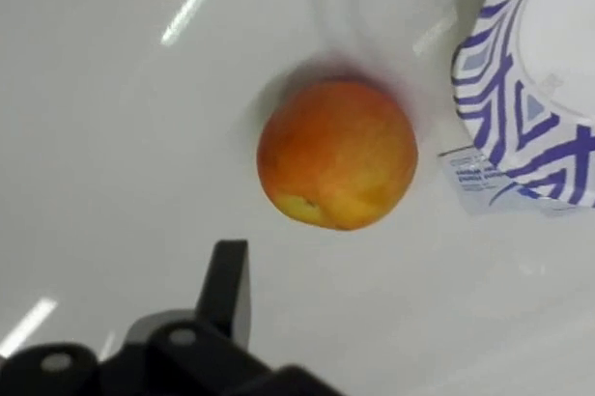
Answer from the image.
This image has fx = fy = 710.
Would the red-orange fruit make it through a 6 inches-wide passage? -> Yes.
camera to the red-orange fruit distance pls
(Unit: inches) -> 13.2 inches.
